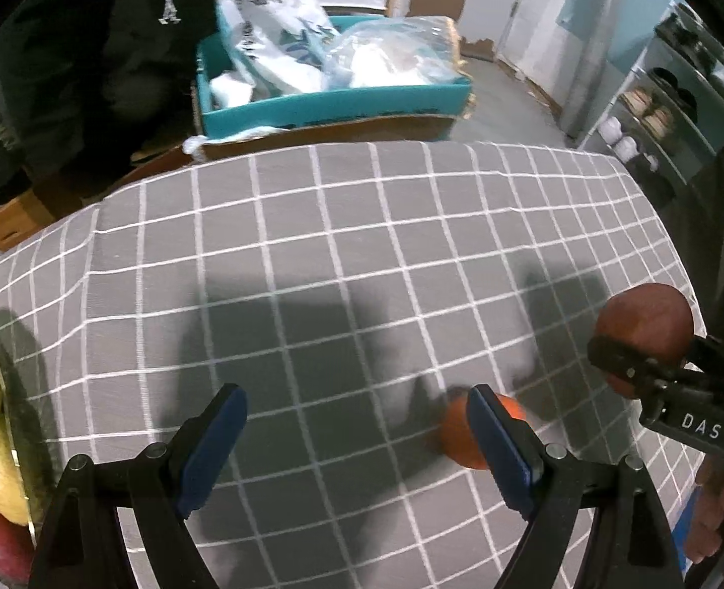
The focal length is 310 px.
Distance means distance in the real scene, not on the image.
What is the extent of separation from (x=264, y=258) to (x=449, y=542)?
0.203 meters

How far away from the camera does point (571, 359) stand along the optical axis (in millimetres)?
193

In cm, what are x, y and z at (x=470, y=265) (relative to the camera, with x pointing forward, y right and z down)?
(20.7, 7.6, -2.0)

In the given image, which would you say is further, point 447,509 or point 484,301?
point 484,301

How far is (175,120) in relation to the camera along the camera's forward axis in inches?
21.40

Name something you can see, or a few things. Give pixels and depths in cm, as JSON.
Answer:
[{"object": "grey cloth", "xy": [357, 244], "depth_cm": 19.4}, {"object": "teal box", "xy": [337, 106], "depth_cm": 30.4}]

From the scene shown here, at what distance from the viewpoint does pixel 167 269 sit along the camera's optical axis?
6.29 inches

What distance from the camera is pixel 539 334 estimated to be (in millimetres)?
197

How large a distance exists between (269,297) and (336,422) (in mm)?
79

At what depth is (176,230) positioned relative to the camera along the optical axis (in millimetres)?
168

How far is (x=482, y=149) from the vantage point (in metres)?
0.225

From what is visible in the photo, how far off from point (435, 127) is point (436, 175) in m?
0.241

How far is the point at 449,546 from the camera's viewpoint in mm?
129

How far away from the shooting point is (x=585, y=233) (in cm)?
24.3

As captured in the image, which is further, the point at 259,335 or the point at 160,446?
the point at 259,335

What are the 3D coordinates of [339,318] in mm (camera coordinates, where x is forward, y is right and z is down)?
(176, -13, 14)

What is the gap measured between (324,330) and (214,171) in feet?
0.425

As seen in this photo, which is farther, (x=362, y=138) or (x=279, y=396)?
(x=362, y=138)
